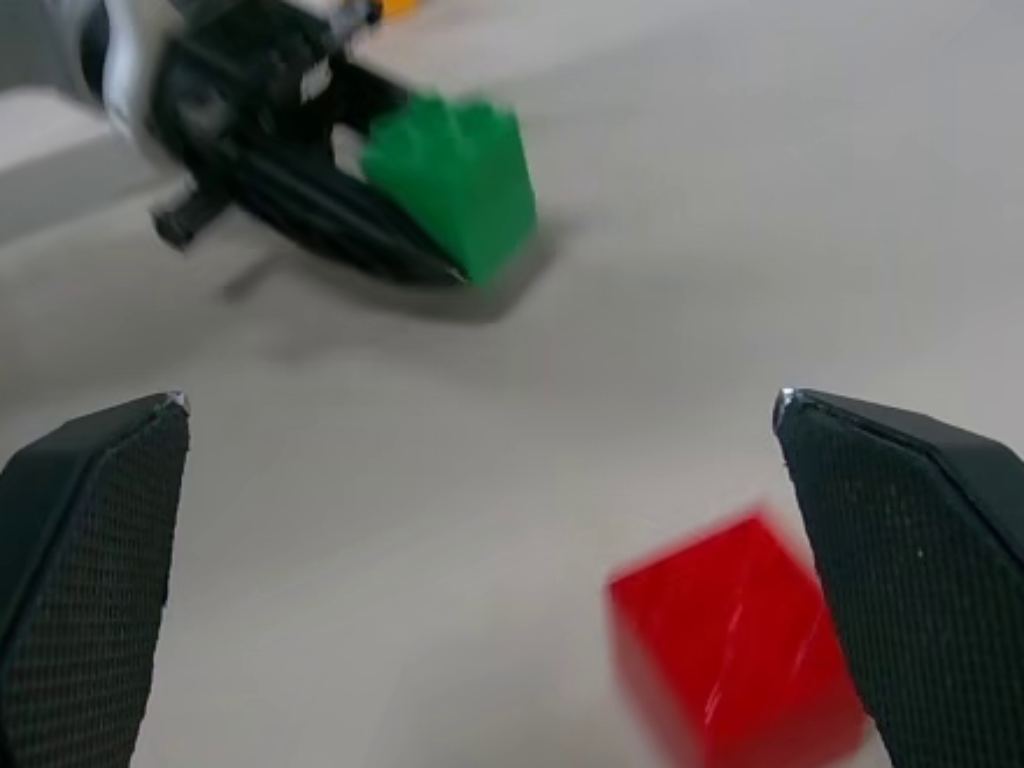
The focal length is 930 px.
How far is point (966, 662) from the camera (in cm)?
7.0
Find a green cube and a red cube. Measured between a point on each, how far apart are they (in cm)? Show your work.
Green cube: at (445, 159), depth ≈ 23.8 cm
Red cube: at (729, 662), depth ≈ 13.5 cm
Offset across the image ≈ 9.9 cm
Depth offset = 23.8 - 13.5 = 10.3 cm
Distance = sqrt(offset across the image^2 + depth offset^2) = sqrt(9.9^2 + 10.3^2) = 14.3 cm
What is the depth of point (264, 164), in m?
0.258
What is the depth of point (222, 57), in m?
0.257
